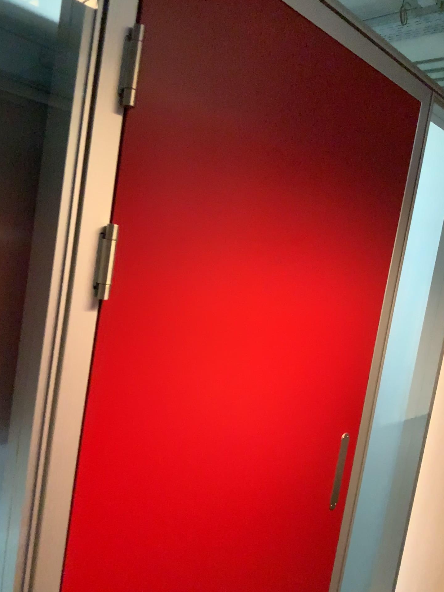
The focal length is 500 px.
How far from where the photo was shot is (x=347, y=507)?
1535 mm

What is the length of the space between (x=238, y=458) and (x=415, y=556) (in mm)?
1426

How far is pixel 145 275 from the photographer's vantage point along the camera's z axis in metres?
0.86

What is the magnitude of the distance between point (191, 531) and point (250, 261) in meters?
0.59

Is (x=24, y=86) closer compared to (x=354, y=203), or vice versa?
(x=24, y=86)

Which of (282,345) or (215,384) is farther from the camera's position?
(282,345)

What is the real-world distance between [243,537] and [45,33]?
1.12 m

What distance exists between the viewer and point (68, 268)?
0.76m

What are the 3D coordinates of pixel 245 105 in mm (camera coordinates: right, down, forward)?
(45, -365, 944)

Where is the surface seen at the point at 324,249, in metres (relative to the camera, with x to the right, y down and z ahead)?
(0.25, -0.11, 1.22)

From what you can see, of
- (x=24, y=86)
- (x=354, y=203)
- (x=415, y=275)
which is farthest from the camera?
(x=415, y=275)

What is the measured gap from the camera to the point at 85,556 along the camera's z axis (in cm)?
88

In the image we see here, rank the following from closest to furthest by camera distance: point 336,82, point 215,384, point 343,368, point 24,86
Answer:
point 24,86 < point 215,384 < point 336,82 < point 343,368

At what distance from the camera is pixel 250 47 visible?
93 cm

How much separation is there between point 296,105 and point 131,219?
47cm

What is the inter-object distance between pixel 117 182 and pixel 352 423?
101cm

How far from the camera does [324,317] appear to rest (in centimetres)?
127

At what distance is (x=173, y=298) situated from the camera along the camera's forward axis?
913 millimetres

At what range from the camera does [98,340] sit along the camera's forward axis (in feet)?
2.68

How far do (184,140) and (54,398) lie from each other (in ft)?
1.59

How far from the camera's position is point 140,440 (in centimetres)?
92

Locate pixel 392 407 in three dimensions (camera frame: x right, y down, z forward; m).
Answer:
(0.67, 0.44, 1.96)
